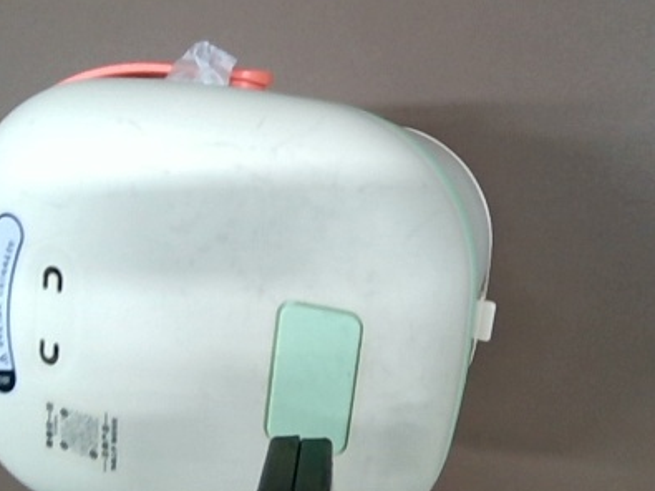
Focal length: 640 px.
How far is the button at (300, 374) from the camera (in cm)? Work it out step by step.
True size ~ 2.6 cm
Edge pixels: (270, 370), (356, 382)
Size in the image = sqrt((356 - 270)**2 + (382 - 370)**2) = 87 px
Distance = focal length * true size / size in the image = 640 * 2.6 / 87 = 19.1 cm
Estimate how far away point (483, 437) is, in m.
0.364
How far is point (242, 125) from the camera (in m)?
0.187
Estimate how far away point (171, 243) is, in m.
0.191
